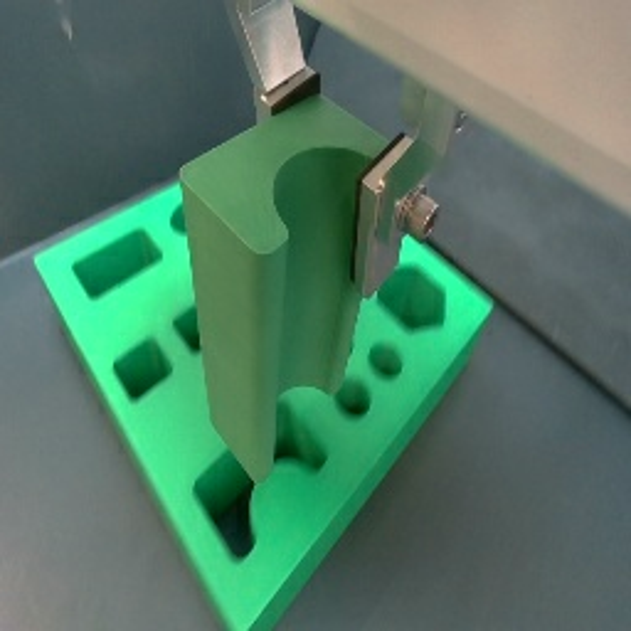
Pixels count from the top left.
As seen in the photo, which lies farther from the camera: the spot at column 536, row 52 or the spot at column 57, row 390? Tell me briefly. The spot at column 57, row 390 sits farther back.
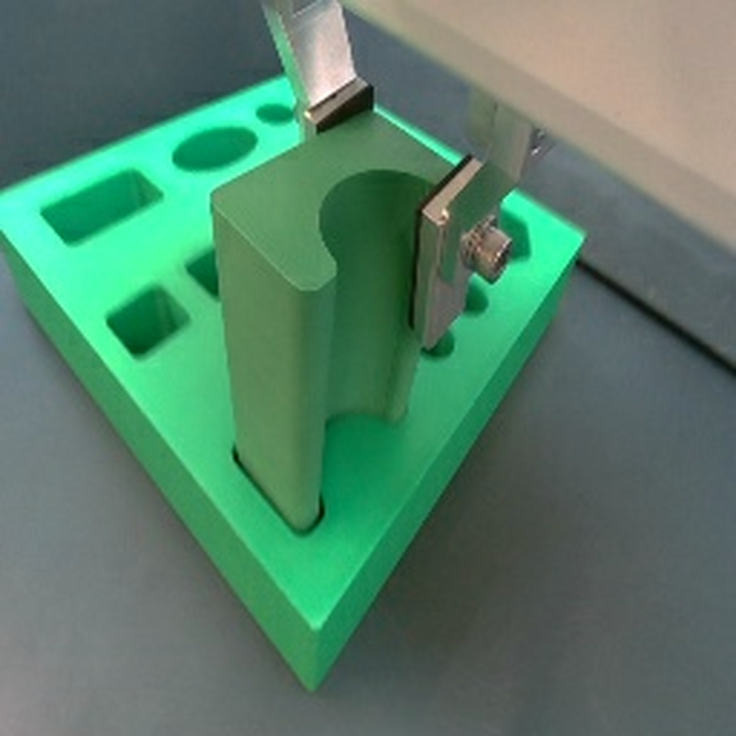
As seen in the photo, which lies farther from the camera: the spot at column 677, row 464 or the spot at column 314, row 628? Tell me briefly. The spot at column 677, row 464 sits farther back.
